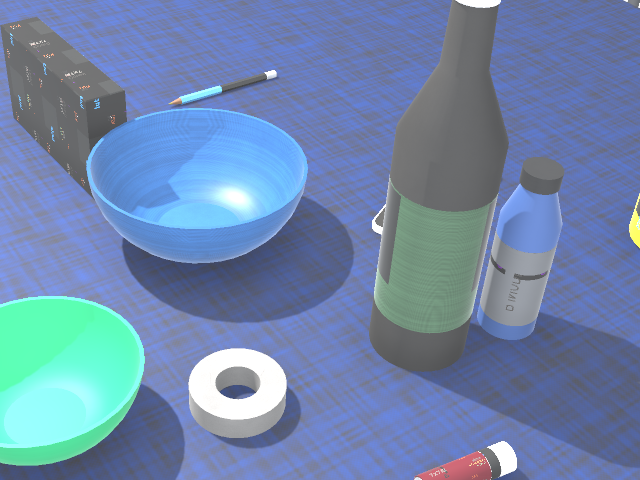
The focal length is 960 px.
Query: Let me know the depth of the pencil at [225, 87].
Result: 104.5 centimetres
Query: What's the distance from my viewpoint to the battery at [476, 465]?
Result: 63.6 centimetres
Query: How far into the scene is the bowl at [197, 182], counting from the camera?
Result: 88.7 centimetres
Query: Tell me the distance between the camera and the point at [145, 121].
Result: 86.1 centimetres
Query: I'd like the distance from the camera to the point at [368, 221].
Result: 87.8 centimetres
